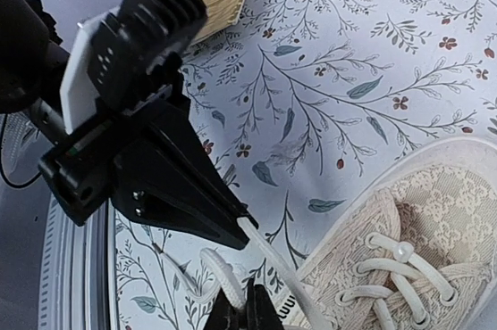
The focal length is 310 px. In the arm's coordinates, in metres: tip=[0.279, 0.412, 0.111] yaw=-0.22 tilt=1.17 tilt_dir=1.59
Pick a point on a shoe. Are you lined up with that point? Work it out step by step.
Shoe: at (408, 268)
Spot straight below the gripper: (324, 313)
Gap right in the image ≈ 0.055 m
Gap up in the image ≈ 0.008 m
Image right, in the arm's axes = (cos(yaw), sin(yaw)) = (cos(-0.22), sin(-0.22)) = (0.976, -0.218)
Image up, in the arm's axes = (-sin(yaw), cos(yaw)) = (0.218, 0.976)
Move = gap right × image right + gap up × image up = 0.055 × (0.976, -0.218) + 0.008 × (0.218, 0.976) = (0.055, -0.004) m
Target = tip + move = (0.279, 0.412) + (0.055, -0.004) = (0.334, 0.408) m
Length of the move = √(0.055² + (-0.004)²) = 0.055 m
Lined up (within 0.02 m)? 0.055 ≥ 0.02, so no
